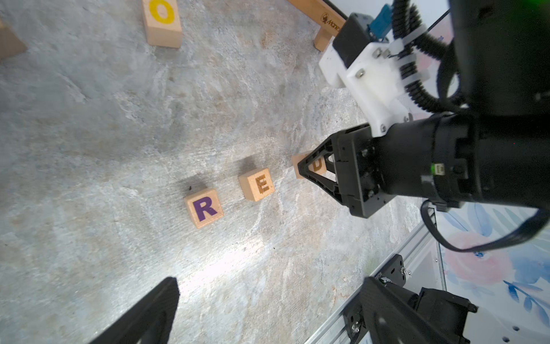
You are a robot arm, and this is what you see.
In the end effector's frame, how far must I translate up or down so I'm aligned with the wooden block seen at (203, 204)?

You'd move 2.5 centimeters down.

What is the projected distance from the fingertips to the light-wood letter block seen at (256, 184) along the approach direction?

13.5 centimeters or so.

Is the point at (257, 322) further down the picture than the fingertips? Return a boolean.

True.

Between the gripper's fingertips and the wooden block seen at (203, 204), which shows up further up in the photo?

In the photo, the wooden block seen at (203, 204) appears further up.

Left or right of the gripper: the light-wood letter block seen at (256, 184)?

Easy: left.

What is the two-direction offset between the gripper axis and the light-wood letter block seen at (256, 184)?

Shift 1.7 centimeters left and 2.3 centimeters down.

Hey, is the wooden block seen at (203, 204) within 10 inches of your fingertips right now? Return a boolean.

true

